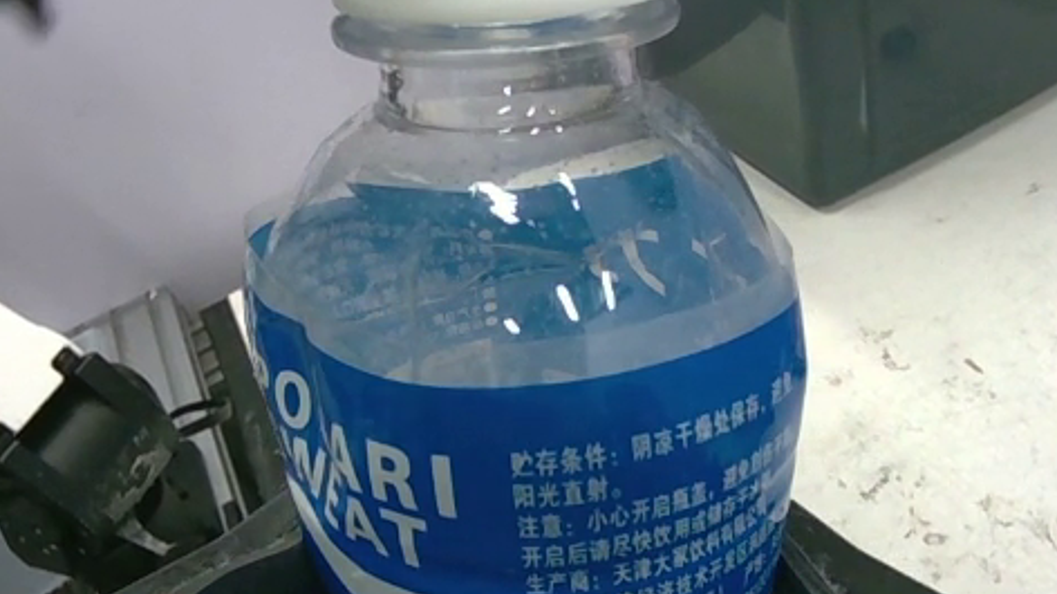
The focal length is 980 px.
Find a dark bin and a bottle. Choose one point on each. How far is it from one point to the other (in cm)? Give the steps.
Dark bin: pixel (840, 70), depth ≈ 54.8 cm
Bottle: pixel (529, 328), depth ≈ 7.9 cm
Difference in the image plane ≈ 23.2 cm
Depth difference = 54.8 − 7.9 = 46.9 cm
Total distance = √(difference in the image plane² + depth difference²) = √(23.2² + 46.9²) = 52.3 cm
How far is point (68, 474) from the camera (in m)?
0.431
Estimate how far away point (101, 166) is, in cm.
67.7
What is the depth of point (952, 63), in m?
0.579
